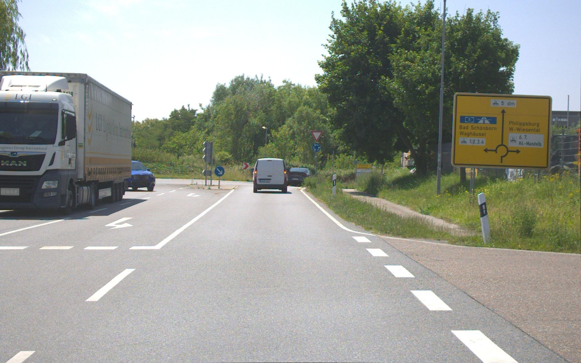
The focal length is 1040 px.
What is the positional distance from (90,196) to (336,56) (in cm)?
3234

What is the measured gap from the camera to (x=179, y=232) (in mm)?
21056

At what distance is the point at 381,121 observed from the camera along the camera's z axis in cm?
5608

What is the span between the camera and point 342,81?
5786cm

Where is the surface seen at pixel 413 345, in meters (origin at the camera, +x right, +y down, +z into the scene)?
(1.04, 1.38, 8.58)

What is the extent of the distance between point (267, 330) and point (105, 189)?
80.1 feet

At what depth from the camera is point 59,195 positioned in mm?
27743

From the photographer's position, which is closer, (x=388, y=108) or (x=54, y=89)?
(x=54, y=89)

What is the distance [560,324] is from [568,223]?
518 inches

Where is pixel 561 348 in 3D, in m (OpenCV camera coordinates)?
(2.23, 1.38, 8.46)

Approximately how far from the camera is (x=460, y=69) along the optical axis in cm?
4271

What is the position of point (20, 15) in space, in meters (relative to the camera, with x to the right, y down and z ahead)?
(-14.21, -8.54, 54.86)

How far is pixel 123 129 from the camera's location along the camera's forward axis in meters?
37.1

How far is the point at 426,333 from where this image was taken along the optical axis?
29.7ft

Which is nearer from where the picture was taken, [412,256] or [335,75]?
[412,256]

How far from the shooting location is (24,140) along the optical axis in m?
27.7

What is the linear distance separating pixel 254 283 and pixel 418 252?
5227 mm

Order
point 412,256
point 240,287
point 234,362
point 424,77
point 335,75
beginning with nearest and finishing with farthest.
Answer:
point 234,362
point 240,287
point 412,256
point 424,77
point 335,75

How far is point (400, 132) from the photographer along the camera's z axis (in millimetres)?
64329

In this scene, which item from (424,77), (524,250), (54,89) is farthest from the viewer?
(424,77)

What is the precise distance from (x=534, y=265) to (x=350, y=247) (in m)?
3.92

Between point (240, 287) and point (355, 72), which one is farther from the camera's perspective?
point (355, 72)

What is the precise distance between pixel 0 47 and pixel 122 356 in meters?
48.6
